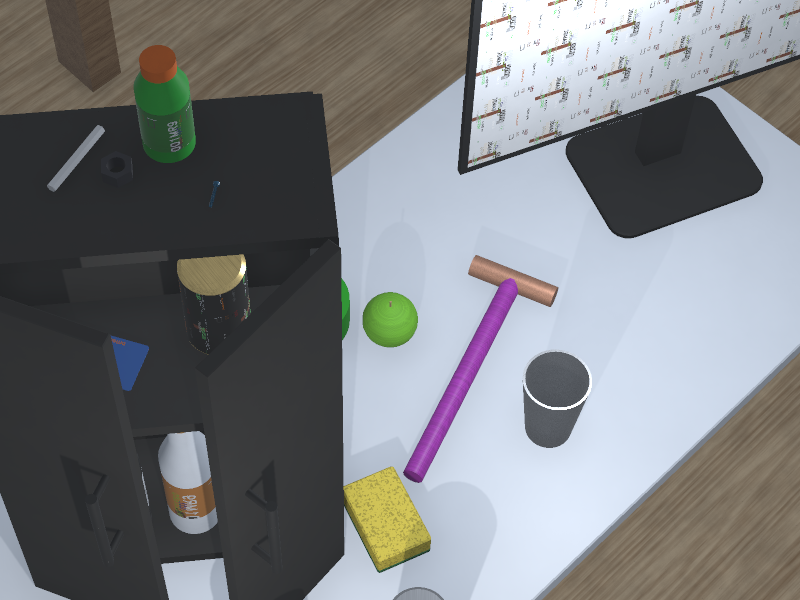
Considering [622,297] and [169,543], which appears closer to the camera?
[169,543]

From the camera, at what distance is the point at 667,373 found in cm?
218.5

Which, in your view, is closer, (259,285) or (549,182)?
(259,285)

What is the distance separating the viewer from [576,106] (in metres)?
2.137

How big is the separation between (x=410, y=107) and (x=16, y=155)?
2043mm

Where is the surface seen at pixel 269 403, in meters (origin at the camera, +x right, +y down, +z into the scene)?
(-0.115, 0.091, 1.589)

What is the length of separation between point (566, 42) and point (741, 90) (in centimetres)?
165.5

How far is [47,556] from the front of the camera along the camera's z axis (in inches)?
75.64

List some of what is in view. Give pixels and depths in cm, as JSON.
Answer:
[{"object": "monitor", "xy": [615, 76], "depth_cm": 212.0}, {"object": "cup", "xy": [554, 389], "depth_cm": 212.3}]

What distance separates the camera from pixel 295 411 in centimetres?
165.3

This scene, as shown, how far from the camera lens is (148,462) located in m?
2.089

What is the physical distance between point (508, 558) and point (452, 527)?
7.4 cm

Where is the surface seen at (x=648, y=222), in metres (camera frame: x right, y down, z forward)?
(0.315, -0.098, 2.291)

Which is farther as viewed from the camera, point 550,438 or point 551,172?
point 551,172

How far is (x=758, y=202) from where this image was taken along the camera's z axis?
7.623 feet

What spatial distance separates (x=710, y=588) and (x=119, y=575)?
1.414 meters

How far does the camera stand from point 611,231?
2292 millimetres

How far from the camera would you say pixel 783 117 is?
3563 millimetres
